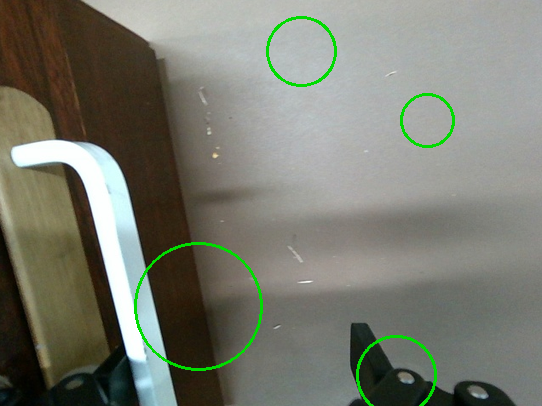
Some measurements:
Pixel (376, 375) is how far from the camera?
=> 11 centimetres.
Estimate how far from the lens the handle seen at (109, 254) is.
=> 12 centimetres.
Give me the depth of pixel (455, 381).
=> 26 centimetres.
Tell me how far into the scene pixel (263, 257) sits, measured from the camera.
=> 27 centimetres.
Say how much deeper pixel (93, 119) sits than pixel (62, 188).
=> 3 centimetres.
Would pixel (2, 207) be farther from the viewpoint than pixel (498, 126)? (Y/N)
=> N.
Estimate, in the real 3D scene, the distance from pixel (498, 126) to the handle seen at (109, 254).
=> 25 centimetres.
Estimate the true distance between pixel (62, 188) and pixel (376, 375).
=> 15 centimetres.
